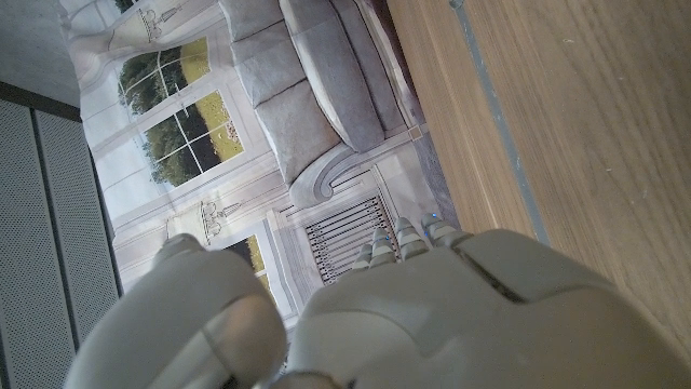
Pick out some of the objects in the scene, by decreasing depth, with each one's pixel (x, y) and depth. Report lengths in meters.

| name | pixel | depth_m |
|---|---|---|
| gray perforated panel | [80, 225] | 1.111 |
| printed fabric backdrop | [141, 71] | 0.634 |

